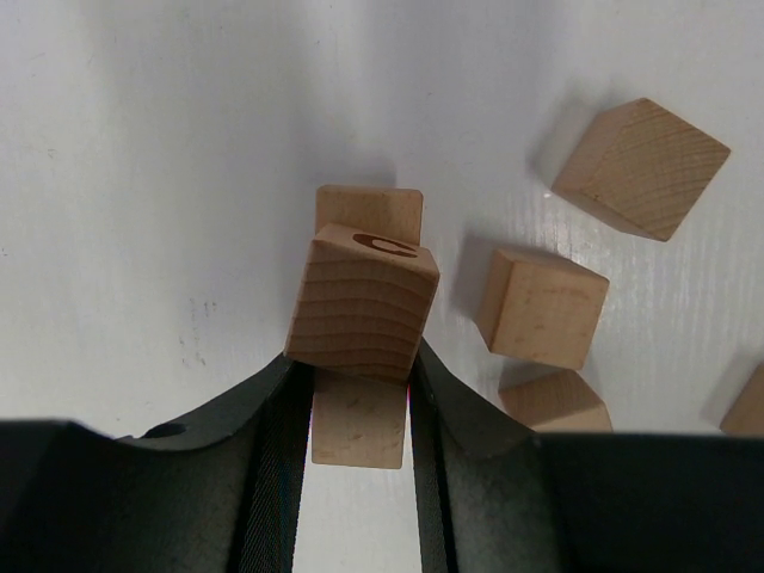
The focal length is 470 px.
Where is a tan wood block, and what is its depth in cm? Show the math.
Pixel: (367, 291)
Endpoints: (301, 288), (425, 321)
Size in the image = sqrt((425 - 301)**2 + (321 - 288)**2) = 128 px
True size ~ 2.9 cm
Distance = focal length * true size / size in the image = 470 * 2.9 / 128 = 10.6 cm
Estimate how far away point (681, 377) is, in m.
0.173
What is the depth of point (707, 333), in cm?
16.8
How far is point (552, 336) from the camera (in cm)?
14.1
